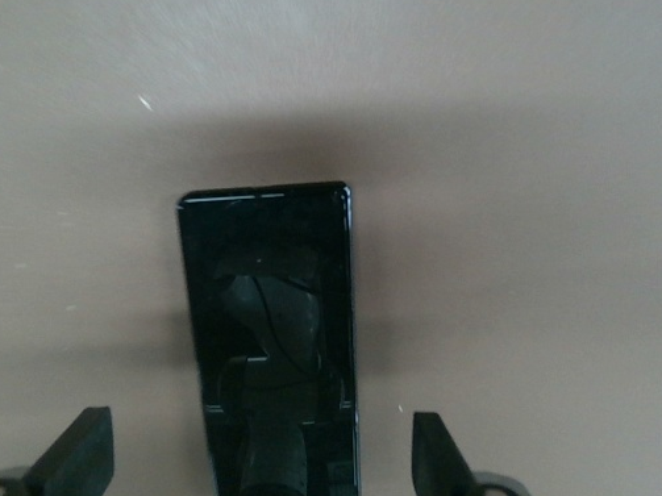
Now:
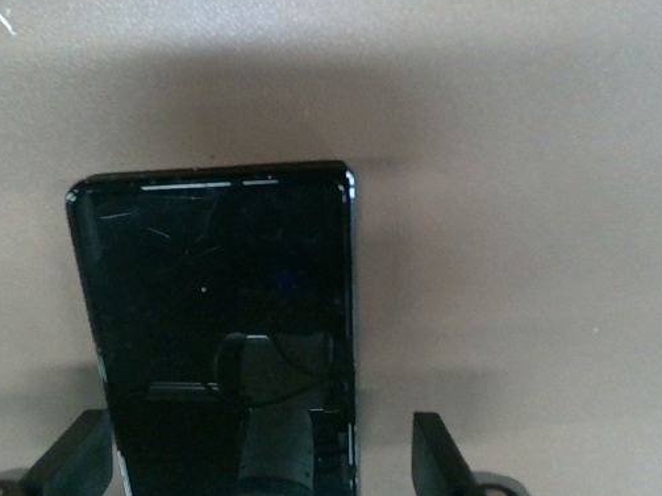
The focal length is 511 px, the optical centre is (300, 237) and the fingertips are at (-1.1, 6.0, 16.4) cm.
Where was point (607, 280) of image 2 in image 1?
[538, 256]
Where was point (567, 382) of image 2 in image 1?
[511, 328]
